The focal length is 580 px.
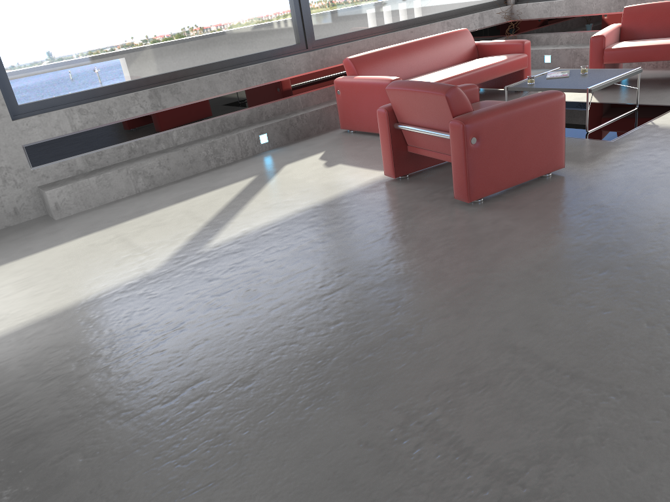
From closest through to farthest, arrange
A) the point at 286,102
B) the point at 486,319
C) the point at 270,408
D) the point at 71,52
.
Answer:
1. the point at 270,408
2. the point at 486,319
3. the point at 71,52
4. the point at 286,102

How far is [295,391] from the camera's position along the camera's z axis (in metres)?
2.67

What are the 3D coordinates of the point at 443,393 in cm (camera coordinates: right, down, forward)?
(47, 61, 250)

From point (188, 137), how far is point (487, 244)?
4.20m

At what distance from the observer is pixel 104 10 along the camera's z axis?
19.7ft

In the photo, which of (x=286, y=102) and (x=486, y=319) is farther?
(x=286, y=102)

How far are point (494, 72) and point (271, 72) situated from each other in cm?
279

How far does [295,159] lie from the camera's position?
645 cm

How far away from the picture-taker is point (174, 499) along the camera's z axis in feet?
7.15

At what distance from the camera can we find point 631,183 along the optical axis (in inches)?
171

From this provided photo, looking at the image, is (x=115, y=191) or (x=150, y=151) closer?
(x=115, y=191)

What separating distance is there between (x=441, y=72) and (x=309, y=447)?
588cm

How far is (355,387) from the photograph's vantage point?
2.62 meters

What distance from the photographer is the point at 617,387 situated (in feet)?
7.76

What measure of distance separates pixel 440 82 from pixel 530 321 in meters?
4.46

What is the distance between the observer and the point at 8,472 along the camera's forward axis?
96.8 inches

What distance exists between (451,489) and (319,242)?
2.43 metres

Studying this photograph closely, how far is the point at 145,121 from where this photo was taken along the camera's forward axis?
20.9ft

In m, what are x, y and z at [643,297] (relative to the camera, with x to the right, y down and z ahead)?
(1.56, 0.23, 2.93)

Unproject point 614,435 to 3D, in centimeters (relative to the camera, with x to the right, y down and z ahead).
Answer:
(103, 68, 214)

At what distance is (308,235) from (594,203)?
2062 millimetres

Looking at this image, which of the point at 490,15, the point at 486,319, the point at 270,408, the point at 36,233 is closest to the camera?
the point at 270,408
